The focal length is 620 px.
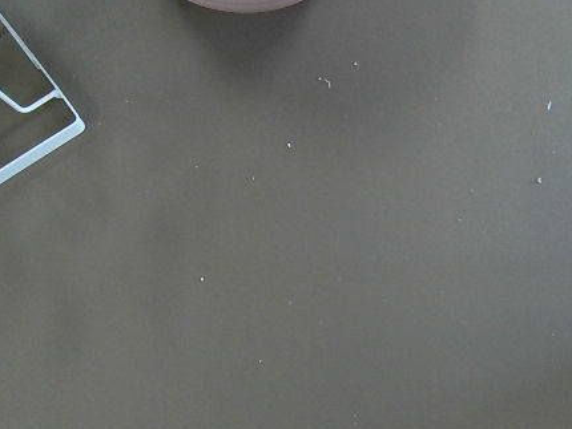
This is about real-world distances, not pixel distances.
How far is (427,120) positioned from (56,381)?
305 mm

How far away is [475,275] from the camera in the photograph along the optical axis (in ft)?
1.368

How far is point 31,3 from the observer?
459 millimetres

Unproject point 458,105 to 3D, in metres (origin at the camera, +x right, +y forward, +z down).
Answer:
(0.126, 0.449, -0.080)

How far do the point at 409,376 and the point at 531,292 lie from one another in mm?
105

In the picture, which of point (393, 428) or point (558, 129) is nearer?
point (393, 428)

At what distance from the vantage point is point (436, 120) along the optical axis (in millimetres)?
446

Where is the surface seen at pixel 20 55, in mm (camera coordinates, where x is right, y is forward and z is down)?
(-181, 449, -109)

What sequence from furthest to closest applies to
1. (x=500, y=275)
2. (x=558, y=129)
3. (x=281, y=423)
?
(x=558, y=129) → (x=500, y=275) → (x=281, y=423)

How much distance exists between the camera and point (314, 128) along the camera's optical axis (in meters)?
0.442

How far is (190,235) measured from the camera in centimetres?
42.0

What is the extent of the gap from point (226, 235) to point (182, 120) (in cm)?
8.7

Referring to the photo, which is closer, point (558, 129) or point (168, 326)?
point (168, 326)

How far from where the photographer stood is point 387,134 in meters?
0.442

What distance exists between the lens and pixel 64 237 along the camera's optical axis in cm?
41.8

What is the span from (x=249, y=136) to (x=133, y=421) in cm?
20.3

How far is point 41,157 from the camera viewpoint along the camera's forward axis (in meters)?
0.432

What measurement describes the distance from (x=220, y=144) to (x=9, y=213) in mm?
143

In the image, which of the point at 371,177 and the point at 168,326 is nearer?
the point at 168,326

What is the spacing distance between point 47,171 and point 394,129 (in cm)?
23.8

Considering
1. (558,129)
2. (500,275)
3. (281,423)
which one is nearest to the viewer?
(281,423)

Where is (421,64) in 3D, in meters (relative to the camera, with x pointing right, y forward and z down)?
(0.099, 0.456, -0.110)

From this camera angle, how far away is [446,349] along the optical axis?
0.404 metres
